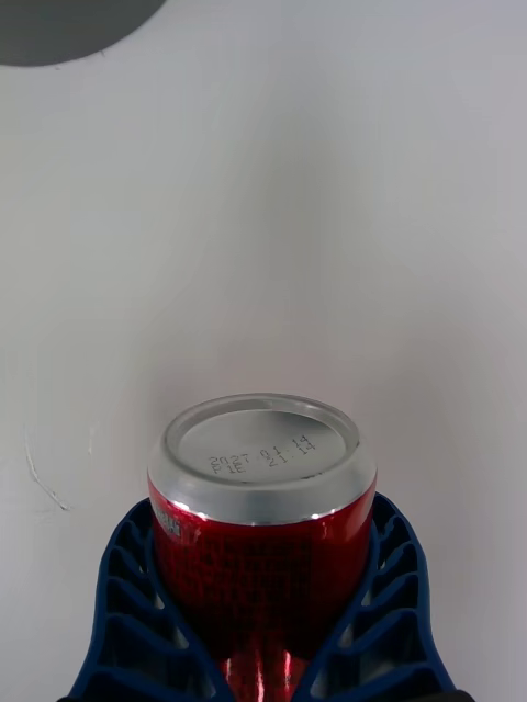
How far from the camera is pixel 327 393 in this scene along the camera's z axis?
0.569 ft

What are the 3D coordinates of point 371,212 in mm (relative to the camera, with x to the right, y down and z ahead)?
(45, -57, 174)

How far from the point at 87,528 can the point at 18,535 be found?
3.1 cm

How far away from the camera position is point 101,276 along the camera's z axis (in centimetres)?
17.9

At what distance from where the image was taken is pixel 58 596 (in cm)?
17.9

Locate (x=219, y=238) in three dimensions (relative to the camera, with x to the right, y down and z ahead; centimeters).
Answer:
(-1.6, -4.7, 17.7)

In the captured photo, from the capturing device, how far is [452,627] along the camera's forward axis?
0.17m

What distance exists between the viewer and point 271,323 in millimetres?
175

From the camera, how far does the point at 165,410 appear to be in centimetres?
17.7

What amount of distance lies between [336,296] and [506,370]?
0.07m

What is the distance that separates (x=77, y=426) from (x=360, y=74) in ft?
0.61

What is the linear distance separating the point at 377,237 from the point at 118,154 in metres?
0.11

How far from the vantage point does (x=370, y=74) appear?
0.17 m

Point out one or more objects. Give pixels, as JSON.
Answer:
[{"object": "red can", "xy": [261, 516]}]

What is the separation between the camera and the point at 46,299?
0.18 meters
